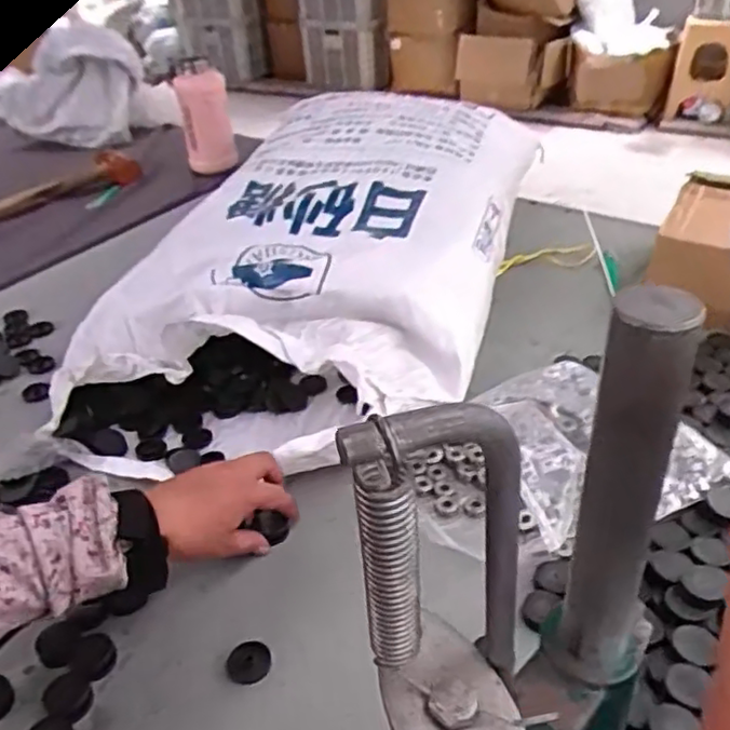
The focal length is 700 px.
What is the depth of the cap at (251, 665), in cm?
54.4
